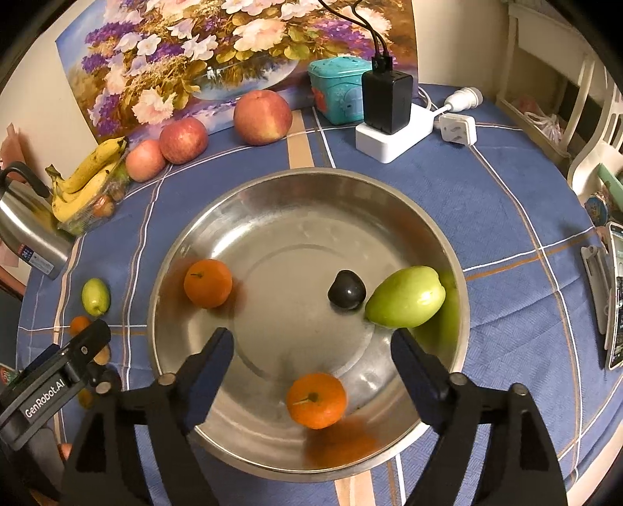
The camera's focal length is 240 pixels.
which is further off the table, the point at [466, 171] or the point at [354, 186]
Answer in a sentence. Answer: The one that's higher is the point at [354, 186].
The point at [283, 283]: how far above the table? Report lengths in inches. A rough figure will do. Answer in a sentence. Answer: The point at [283, 283] is 0in above the table.
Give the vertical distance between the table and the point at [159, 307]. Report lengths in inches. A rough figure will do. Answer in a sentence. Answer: Measured up from the table, the point at [159, 307] is at 1in.
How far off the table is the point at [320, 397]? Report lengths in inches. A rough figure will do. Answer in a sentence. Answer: The point at [320, 397] is 1in above the table.
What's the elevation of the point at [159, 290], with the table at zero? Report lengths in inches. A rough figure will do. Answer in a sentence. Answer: Measured up from the table, the point at [159, 290] is at 1in.
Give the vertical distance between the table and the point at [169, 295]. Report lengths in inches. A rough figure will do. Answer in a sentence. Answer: Relative to the table, the height of the point at [169, 295] is 1in.
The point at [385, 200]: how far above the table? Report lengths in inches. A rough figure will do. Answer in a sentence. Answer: Measured up from the table, the point at [385, 200] is at 1in.
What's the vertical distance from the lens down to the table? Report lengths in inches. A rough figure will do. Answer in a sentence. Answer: The camera is 7in above the table.
